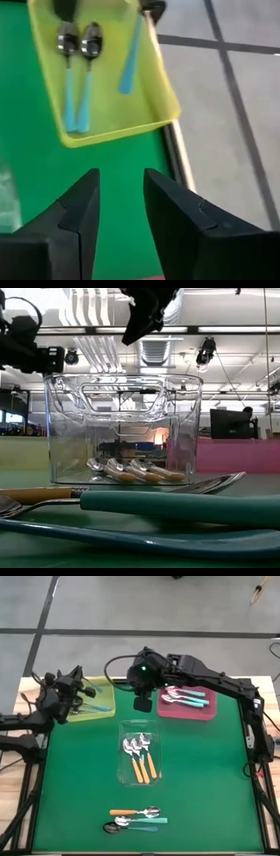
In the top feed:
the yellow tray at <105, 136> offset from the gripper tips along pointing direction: 9.7 inches
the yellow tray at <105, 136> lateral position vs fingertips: 0.3 inches to the left
